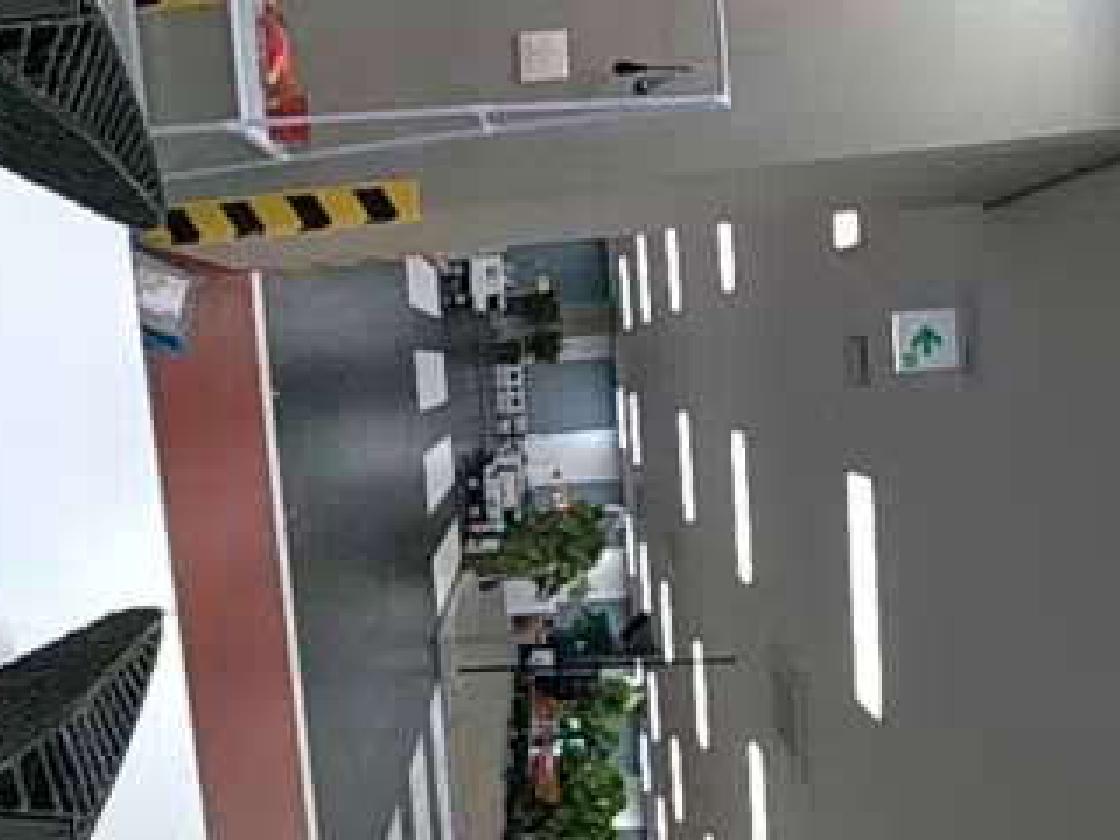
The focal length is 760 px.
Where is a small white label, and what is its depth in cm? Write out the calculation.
Location: (925, 330)
Endpoints: (894, 341), (960, 341)
Size in the image = 960 - 894 = 66 px
Physical size ≈ 23.7 cm
Depth = focal length · physical size / size in the image = 760 · 23.7 / 66 = 272.9 cm
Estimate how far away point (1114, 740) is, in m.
2.251
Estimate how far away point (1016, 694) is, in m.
2.723
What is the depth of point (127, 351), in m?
0.533
